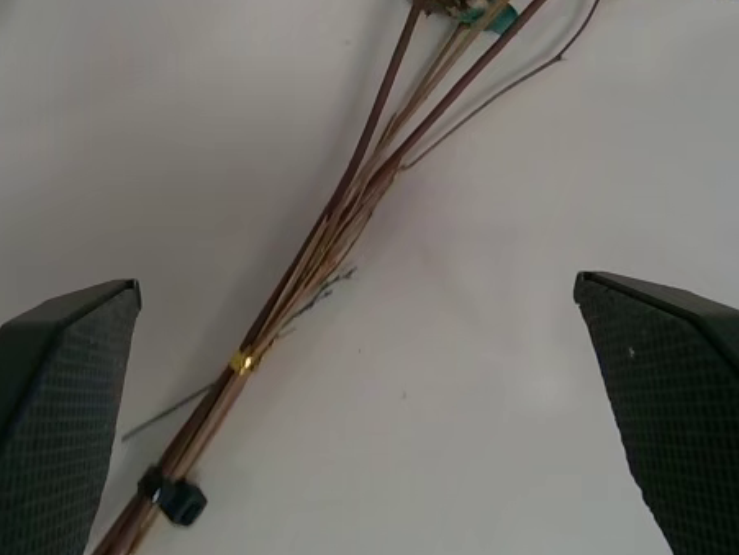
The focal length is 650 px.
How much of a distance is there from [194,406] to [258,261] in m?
0.04

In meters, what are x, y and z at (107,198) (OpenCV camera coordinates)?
(-0.070, -0.021, 0.166)

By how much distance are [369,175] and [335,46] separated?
40 mm

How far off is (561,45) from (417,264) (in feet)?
0.25

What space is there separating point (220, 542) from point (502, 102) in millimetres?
136

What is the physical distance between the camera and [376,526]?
161 millimetres

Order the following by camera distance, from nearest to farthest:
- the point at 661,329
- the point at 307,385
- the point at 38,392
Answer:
the point at 38,392 < the point at 661,329 < the point at 307,385

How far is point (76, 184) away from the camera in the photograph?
0.17 meters

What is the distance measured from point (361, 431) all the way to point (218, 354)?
0.134 ft

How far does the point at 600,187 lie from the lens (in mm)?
177

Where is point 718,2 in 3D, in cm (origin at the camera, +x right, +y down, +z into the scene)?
(9.8, -7.8, 18.6)

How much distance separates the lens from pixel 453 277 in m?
0.17

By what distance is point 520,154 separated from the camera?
17.8 centimetres

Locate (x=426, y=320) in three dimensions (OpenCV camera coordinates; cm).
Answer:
(1.4, 1.1, 16.9)

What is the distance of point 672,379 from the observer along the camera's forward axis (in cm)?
8.2

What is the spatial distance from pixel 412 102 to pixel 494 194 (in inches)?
1.29

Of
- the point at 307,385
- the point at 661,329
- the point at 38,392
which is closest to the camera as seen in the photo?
the point at 38,392

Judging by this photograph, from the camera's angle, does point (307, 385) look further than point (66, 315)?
Yes

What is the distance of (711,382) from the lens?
0.07 metres

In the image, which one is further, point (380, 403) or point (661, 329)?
point (380, 403)

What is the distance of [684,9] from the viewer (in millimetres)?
185

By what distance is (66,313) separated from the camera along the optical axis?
0.247 ft

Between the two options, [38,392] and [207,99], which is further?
[207,99]
